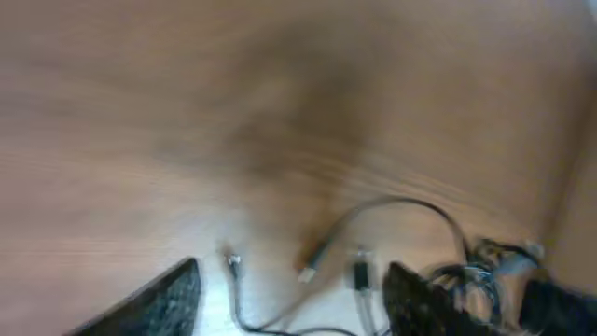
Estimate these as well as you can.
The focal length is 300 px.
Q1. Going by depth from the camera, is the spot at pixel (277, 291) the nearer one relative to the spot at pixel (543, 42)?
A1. Yes

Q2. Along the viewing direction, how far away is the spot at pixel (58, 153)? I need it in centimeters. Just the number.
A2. 15.8

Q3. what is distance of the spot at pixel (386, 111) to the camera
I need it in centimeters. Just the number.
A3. 29.2

